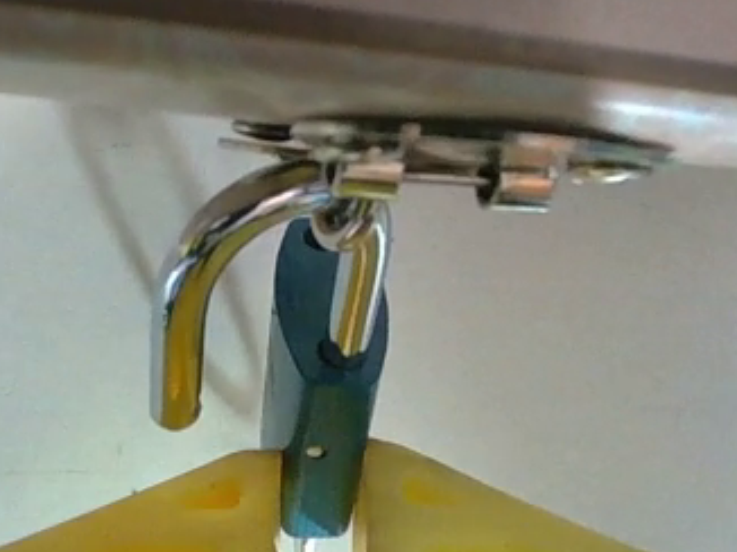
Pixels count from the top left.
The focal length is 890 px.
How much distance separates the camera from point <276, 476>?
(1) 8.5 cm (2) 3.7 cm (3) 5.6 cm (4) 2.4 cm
1
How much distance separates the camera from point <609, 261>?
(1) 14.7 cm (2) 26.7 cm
1
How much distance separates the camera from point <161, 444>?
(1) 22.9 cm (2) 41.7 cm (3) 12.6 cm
3
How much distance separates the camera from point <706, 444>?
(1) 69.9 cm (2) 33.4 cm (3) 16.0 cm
3
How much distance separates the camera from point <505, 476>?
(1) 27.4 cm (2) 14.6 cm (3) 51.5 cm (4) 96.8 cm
2
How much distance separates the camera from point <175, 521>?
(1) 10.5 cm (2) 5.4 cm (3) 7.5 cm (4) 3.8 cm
3
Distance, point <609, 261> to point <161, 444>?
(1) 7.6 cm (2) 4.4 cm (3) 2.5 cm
1
